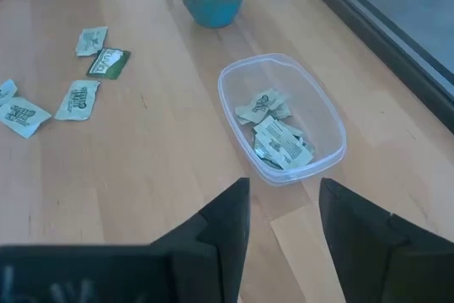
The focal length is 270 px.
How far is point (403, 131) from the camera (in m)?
0.32
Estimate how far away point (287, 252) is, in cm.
23.9
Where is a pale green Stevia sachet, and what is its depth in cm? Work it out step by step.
Position in the image: (18, 113)
Endpoints: (12, 128), (30, 102)
Size in pixels = sqrt((30 - 12)^2 + (128 - 102)^2) = 32 px
Actual size: about 3.5 cm
Depth = focal length * actual size / size in pixels = 270 * 3.5 / 32 = 29.5 cm
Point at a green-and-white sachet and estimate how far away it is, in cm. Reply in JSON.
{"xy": [78, 100], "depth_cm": 31.9}
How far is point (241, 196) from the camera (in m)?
0.09
